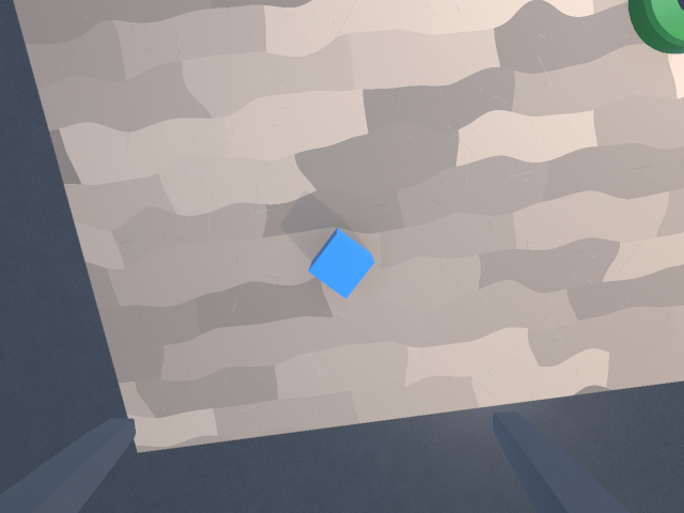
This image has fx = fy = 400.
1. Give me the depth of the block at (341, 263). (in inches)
The block at (341, 263) sits 13.0 inches from the camera.
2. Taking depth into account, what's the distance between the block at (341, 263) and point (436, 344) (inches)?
A string stretched from the block at (341, 263) to point (436, 344) would measure 5.2 inches.
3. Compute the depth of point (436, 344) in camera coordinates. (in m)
Measured from the camera, point (436, 344) is 0.386 metres away.
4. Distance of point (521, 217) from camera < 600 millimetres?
Yep.
